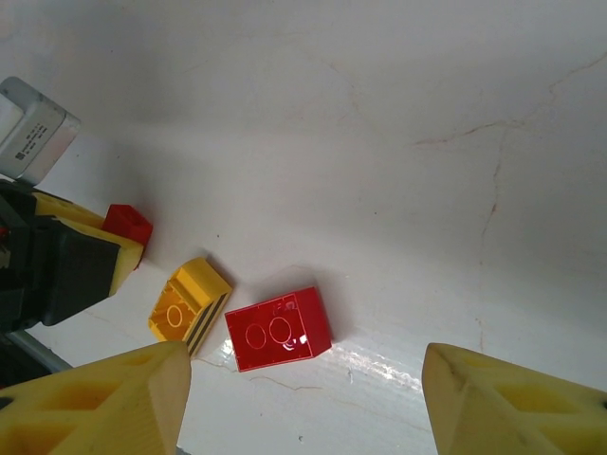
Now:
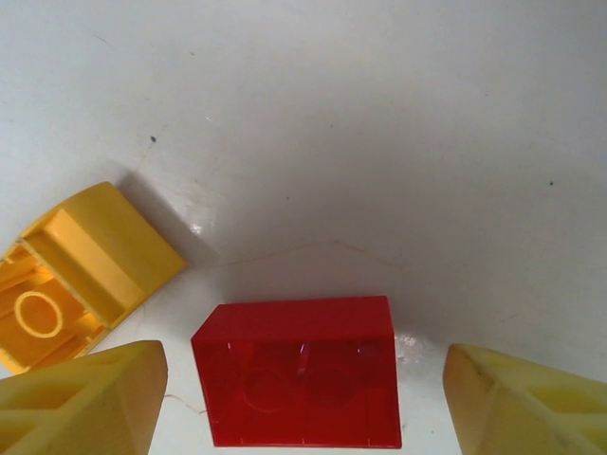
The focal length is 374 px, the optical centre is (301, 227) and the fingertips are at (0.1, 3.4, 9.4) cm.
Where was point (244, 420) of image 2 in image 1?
[249, 354]
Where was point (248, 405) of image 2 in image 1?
[250, 345]
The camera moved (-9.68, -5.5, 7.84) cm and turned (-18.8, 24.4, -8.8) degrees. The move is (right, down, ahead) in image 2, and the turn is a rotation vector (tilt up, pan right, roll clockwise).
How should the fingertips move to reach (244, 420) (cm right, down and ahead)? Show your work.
In image 1: (249, 354)
Lens distortion: small
With the camera's turn undone = (249, 354) rotated by (18.8, -24.4, 8.8) degrees = (60, 212)
Parallax in y = 212 - 420 = -208 px
Pixels from centre = 212 - 227 = -15 px
Depth = (focal length * move down - pixels from centre * move ahead) / parallax = (374 * (-5.5) - (-15) * 7.84) / (-208) = (-2057 - (-117.6)) / (-208) = -1939.4 / (-208) = 9.3 cm
Right of the camera = (x - centre x) * depth / focal length = (244 - 301) * 9.3 / 374 = -1.4 cm
Down from the camera = (y - centre y) * depth / focal length = (420 - 227) * 9.3 / 374 = 4.8 cm
Offset = (right, down, depth) - fingertips = (-1.4, 4.8, 9.3) - (0.1, 3.4, 9.4) = (-1.5, 1.4, -0.1) cm
If I closed now, would that point be between the fingertips? maybe
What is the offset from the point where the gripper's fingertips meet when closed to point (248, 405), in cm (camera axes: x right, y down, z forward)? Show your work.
In image 1: (250, 345)
Lens distortion: small
With the camera's turn undone = (250, 345) rotated by (18.8, -24.4, 8.8) degrees = (61, 202)
Parallax in y = 202 - 405 = -203 px
Pixels from centre = 202 - 227 = -25 px
Depth = (focal length * move down - pixels from centre * move ahead) / parallax = (374 * (-5.5) - (-25) * 7.84) / (-203) = (-2057 - (-196)) / (-203) = -1861 / (-203) = 9.2 cm
Right of the camera = (x - centre x) * depth / focal length = (248 - 301) * 9.2 / 374 = -1.3 cm
Down from the camera = (y - centre y) * depth / focal length = (405 - 227) * 9.2 / 374 = 4.4 cm
Offset = (right, down, depth) - fingertips = (-1.3, 4.4, 9.2) - (0.1, 3.4, 9.4) = (-1.4, 1.0, -0.2) cm
If I closed now, would that point be between the fingertips? yes
